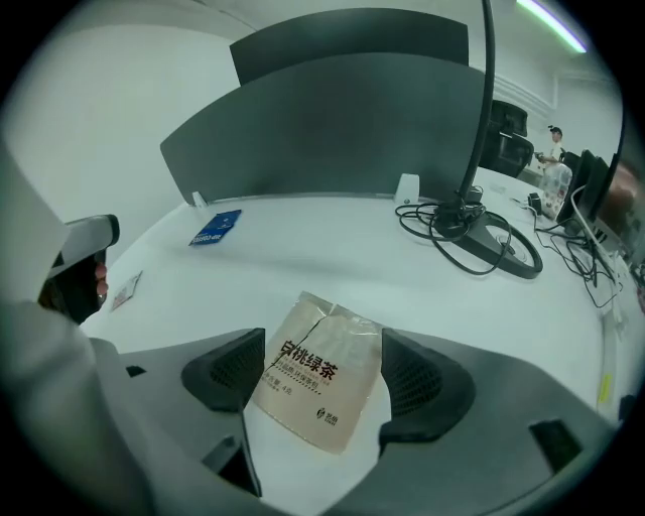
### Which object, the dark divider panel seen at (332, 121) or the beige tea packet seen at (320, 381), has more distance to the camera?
the dark divider panel

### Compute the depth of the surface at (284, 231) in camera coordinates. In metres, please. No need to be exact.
0.24 m

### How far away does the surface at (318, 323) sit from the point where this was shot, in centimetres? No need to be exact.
13 cm

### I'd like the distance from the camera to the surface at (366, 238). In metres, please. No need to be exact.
0.20 m

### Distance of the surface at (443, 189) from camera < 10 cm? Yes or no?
no

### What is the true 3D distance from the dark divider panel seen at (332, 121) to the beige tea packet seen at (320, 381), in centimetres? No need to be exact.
33 cm

